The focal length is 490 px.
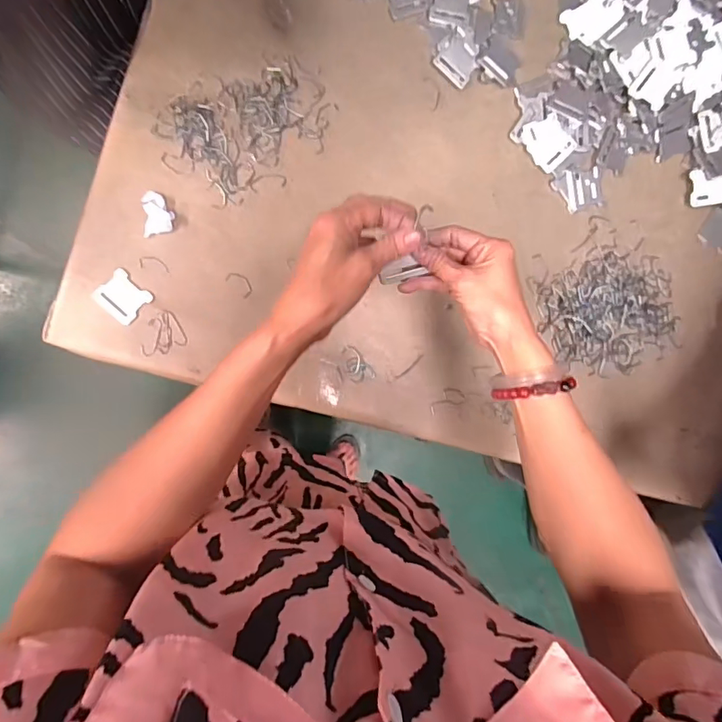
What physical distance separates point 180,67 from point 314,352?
1.192 feet

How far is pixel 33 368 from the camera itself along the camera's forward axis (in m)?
1.300

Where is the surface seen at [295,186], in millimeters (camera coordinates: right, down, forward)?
(-78, -205, 562)

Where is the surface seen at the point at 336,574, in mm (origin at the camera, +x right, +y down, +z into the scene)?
(-16, 130, 310)

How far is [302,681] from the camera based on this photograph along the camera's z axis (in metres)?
0.218

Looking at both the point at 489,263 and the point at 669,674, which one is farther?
the point at 489,263

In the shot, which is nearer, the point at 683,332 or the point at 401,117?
the point at 401,117

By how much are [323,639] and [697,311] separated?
0.635 metres

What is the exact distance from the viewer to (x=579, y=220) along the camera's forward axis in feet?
2.021

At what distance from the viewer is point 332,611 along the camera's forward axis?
10.57 inches

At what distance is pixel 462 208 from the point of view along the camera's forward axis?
1.955ft

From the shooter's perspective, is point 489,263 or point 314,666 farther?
point 489,263

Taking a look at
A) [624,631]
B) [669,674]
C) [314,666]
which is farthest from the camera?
[624,631]

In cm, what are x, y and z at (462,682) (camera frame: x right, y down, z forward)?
(5.0, 15.9, 25.7)

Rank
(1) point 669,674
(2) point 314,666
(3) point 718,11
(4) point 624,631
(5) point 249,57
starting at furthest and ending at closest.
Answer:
(3) point 718,11 → (5) point 249,57 → (4) point 624,631 → (1) point 669,674 → (2) point 314,666

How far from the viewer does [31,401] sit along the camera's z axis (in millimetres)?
1308

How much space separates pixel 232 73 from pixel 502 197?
13.96 inches

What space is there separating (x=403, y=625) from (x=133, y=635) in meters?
0.146

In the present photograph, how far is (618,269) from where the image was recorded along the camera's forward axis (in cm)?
62.3

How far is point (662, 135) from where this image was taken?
61.9cm

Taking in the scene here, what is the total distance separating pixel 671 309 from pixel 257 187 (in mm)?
539

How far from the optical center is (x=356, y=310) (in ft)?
1.908

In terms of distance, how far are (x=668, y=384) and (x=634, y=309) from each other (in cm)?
10.8
